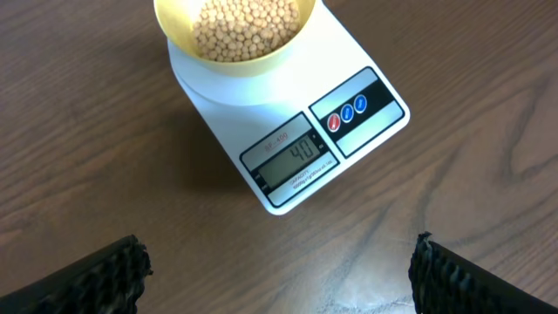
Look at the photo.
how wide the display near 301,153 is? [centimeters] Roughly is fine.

2 cm wide.

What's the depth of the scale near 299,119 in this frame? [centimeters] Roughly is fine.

It's roughly 24 cm from the lens.

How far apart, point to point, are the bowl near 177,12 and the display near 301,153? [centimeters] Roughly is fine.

15 cm or so.

